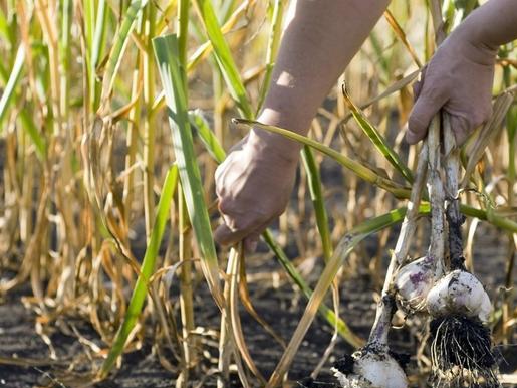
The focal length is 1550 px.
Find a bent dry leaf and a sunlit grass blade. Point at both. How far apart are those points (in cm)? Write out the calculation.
Bent dry leaf: at (144, 273), depth: about 166.0 cm
Sunlit grass blade: at (188, 157), depth: about 158.3 cm
Gap across the image: about 13.5 cm
Depth gap = 166.0 - 158.3 = 7.7 cm
Distance = sqrt(gap across the image^2 + depth gap^2) = sqrt(13.5^2 + 7.7^2) = 15.5 cm
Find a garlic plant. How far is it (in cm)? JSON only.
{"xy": [457, 294], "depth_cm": 141.7}
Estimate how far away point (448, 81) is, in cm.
147.5
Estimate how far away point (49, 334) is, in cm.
194.7
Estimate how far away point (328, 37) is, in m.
1.48
